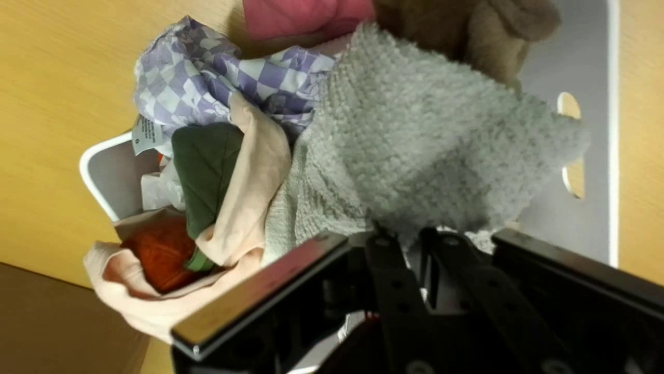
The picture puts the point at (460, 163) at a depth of fourteen centimetres.
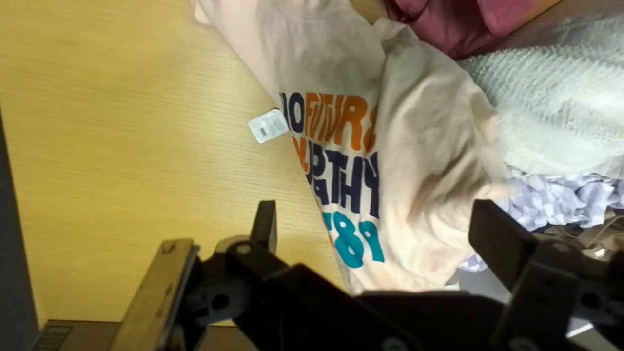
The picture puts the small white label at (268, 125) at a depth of forty-four centimetres.
